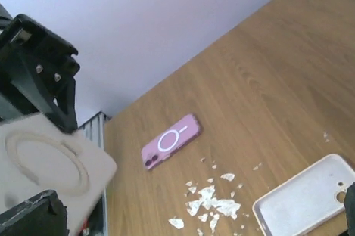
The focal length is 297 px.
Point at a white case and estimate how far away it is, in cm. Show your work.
Position in the image: (309, 200)
Edge pixels: (261, 230), (354, 171)
Span in pixels = √((354 − 261)² + (230 − 171)²) = 110 px
Actual span ≈ 15.4 cm
Distance from the camera = focal length × actual span ÷ span in pixels = 297 × 15.4 ÷ 110 = 41.6 cm
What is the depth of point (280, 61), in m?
0.635
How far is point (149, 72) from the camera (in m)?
0.887
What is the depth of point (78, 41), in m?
0.783
